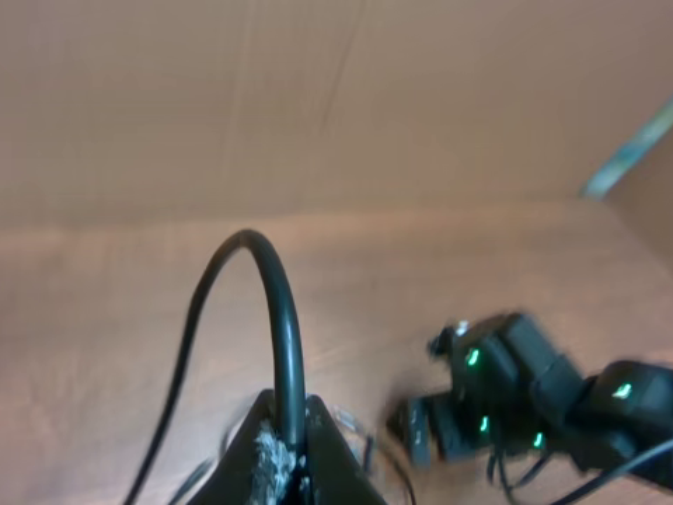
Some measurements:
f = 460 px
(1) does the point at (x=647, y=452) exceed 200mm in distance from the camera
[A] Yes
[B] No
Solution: [A] Yes
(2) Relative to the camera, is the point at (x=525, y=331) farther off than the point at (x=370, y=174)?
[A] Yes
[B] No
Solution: [B] No
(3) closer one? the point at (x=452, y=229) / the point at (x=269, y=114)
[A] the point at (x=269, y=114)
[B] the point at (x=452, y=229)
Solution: [A] the point at (x=269, y=114)
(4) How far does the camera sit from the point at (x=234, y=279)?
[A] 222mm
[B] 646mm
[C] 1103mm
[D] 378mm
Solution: [B] 646mm
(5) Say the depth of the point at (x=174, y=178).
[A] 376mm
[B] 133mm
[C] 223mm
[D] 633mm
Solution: [D] 633mm
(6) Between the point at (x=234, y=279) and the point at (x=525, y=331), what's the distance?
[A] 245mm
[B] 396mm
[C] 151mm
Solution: [B] 396mm
